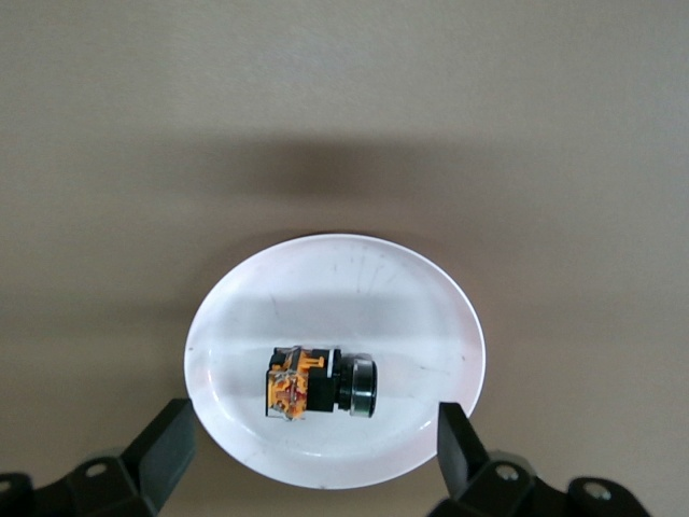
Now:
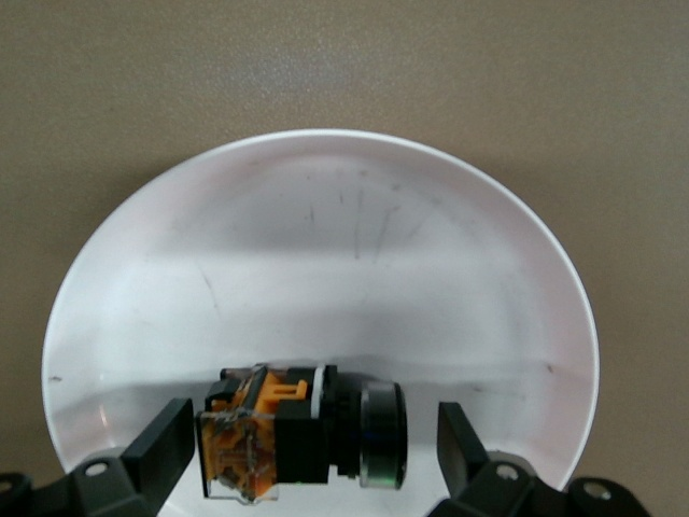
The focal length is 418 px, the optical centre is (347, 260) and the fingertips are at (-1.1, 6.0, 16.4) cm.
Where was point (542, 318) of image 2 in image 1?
[459, 331]
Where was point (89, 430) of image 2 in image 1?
[201, 377]
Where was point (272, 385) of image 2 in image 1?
[304, 358]
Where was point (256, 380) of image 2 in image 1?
[295, 355]
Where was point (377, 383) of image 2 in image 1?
[362, 360]
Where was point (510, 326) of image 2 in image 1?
[442, 334]
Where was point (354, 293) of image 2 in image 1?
[354, 310]
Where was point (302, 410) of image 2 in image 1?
[322, 373]
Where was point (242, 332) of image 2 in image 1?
[290, 327]
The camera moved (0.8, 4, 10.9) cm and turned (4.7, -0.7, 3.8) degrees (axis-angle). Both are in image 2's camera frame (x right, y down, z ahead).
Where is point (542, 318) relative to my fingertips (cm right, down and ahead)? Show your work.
Match in image 1: (459, 331)
Lens distortion: small
With the camera's turn undone = (459, 331) rotated by (-4.7, 0.7, -3.8) degrees = (472, 359)
Disparity in x = 472 - 542 = -70 px
Pixels from centre = 472 - 347 = 125 px
Depth = (focal length · move right - pixels from centre · move ahead) / disparity = (418 · 0.8 - 125 · 10.9) / (-70) = (334.4 - 1362.5) / (-70) = -1028.1 / (-70) = 14.7 cm
Right of the camera = (x - centre x) · depth / focal length = (542 - 347) · 14.7 / 418 = 6.9 cm
Down from the camera = (y - centre y) · depth / focal length = (318 - 260) · 14.7 / 418 = 2.0 cm
From the fingertips = (right, down, depth) - fingertips = (6.9, 2.0, 14.7) - (-1.1, 6.0, 16.4) = (8.0, -4.0, -1.7) cm
Between the fingers? no
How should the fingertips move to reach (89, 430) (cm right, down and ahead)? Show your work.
Match in image 1: (201, 377)
Lens distortion: small
With the camera's turn undone = (201, 377) rotated by (-4.7, 0.7, -3.8) degrees = (212, 424)
Disparity in x = 212 - 89 = 123 px
Pixels from centre = 212 - 347 = -135 px
Depth = (focal length · move right - pixels from centre · move ahead) / disparity = (418 · 0.8 - (-135) · 10.9) / 123 = (334.4 - (-1471.5)) / 123 = 1805.9 / 123 = 14.7 cm
Right of the camera = (x - centre x) · depth / focal length = (89 - 347) · 14.7 / 418 = -9.1 cm
Down from the camera = (y - centre y) · depth / focal length = (430 - 260) · 14.7 / 418 = 6.0 cm
From the fingertips = (right, down, depth) - fingertips = (-9.1, 6.0, 14.7) - (-1.1, 6.0, 16.4) = (-8.0, 0.0, -1.7) cm
Between the fingers? no
